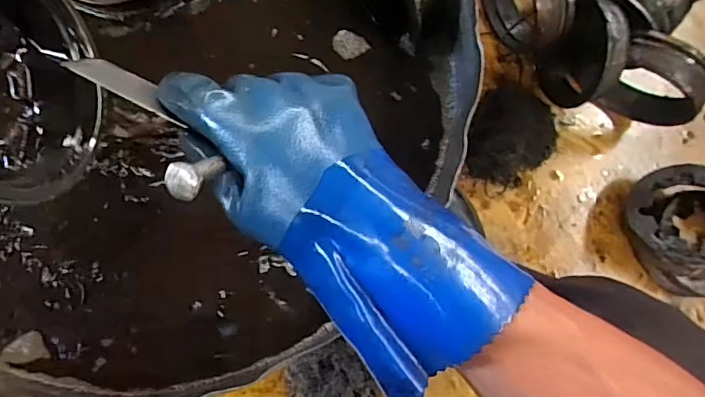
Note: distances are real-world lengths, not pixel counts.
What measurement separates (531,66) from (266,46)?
53.3 centimetres

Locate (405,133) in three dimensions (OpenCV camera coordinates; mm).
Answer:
(49, -62, 485)

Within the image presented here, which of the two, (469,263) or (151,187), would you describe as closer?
(469,263)

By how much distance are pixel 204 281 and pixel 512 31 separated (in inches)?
27.08

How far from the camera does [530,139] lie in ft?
2.682

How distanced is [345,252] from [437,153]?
0.803ft

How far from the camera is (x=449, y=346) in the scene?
0.257 metres

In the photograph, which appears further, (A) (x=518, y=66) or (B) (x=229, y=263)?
(A) (x=518, y=66)

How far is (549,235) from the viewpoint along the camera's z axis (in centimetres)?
87.7

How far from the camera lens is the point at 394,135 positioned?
484 mm

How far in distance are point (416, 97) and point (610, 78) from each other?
1.319 ft

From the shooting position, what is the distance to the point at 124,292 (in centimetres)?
43.9

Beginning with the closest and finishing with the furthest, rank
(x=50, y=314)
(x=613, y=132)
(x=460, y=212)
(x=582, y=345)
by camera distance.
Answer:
1. (x=582, y=345)
2. (x=50, y=314)
3. (x=460, y=212)
4. (x=613, y=132)

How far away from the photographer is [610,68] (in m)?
0.734

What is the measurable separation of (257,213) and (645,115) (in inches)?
31.73

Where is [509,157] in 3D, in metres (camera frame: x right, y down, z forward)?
(0.244, -0.066, 0.822)

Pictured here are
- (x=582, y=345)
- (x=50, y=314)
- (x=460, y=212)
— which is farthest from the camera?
(x=460, y=212)

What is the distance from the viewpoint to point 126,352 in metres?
0.428

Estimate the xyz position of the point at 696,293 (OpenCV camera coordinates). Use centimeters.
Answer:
(56.2, 15.4, 89.5)

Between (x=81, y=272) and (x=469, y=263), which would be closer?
(x=469, y=263)

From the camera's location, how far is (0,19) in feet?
1.131

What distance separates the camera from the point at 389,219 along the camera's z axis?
0.256 metres

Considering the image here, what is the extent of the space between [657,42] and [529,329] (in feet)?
2.105
